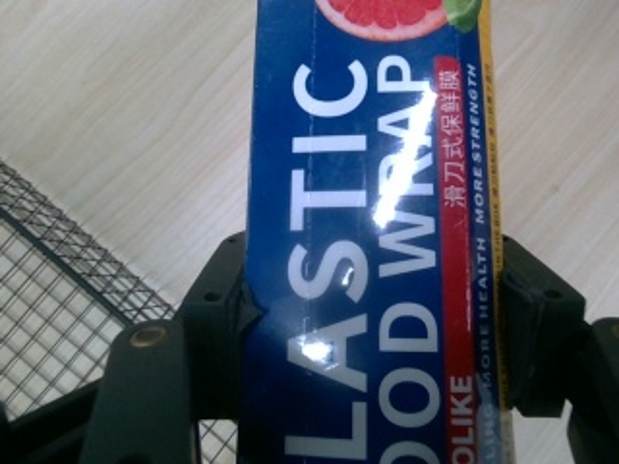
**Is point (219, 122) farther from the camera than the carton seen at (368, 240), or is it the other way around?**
point (219, 122)

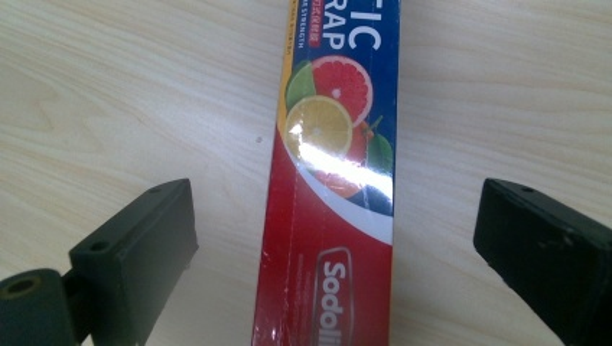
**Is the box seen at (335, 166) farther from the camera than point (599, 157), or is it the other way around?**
point (599, 157)

